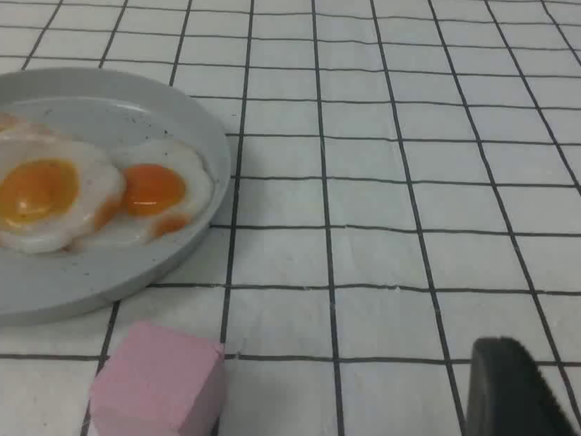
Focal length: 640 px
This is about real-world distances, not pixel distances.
Measured point to point, the spot at x=509, y=76 and the spot at x=341, y=165 are 6.1 in apart.
In camera coordinates, the spot at x=175, y=242 has a depth of 12.2 in.
From the look of it, the spot at x=400, y=107 is 15.9 in from the camera.
Straight-line distance, the spot at x=259, y=362 to the spot at x=272, y=313: 1.0 in.
In camera coordinates, the spot at x=522, y=189 has a depth of 13.7 in.
The distance from the camera to the spot at x=259, y=362 is 10.4 in.
